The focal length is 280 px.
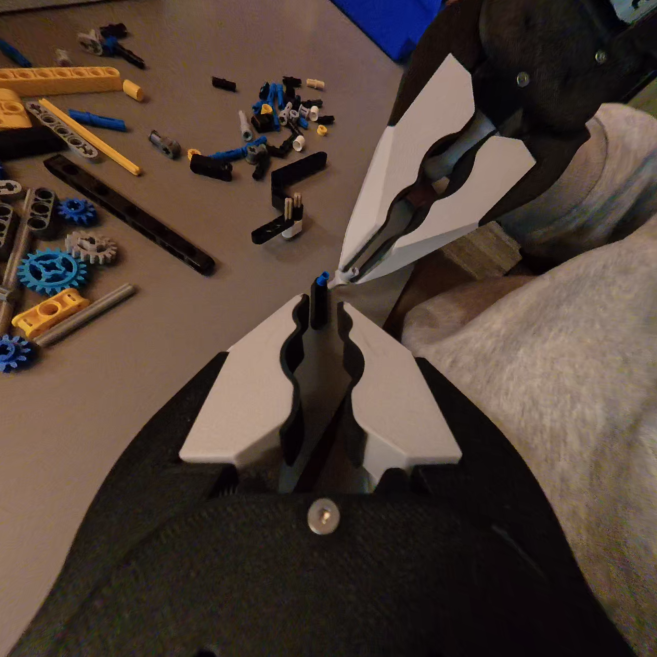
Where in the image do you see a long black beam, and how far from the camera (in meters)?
[131, 217], 0.134 meters

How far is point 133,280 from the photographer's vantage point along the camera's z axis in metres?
0.131

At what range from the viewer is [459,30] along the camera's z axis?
0.118m

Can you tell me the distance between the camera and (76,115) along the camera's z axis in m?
0.144

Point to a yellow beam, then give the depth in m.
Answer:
[60, 80], 0.145 m

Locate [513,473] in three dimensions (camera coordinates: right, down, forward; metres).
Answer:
(0.041, 0.032, 0.061)

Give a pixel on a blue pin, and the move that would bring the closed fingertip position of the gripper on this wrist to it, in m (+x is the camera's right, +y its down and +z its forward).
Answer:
(322, 278), offset (-0.003, -0.014, 0.004)

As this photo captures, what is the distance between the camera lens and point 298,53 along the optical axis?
10.01 inches

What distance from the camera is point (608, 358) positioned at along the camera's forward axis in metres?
0.123

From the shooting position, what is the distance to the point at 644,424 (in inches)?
4.19

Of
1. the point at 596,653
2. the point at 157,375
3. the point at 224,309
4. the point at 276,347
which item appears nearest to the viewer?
the point at 596,653

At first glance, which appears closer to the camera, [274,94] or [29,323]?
[29,323]

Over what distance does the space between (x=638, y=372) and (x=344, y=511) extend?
142mm

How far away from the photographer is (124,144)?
6.08 inches

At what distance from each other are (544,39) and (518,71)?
0.67 inches

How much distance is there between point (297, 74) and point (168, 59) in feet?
0.346

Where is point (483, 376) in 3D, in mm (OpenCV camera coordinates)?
(83, 26, 148)

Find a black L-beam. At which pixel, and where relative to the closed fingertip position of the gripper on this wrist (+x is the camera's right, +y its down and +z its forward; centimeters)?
(295,174), offset (-2.3, -9.1, 3.6)

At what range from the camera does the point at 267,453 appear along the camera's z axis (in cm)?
6.7

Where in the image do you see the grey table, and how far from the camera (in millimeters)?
(178, 355), 127 millimeters

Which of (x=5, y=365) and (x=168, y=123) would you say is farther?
(x=168, y=123)

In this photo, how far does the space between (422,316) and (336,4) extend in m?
0.391
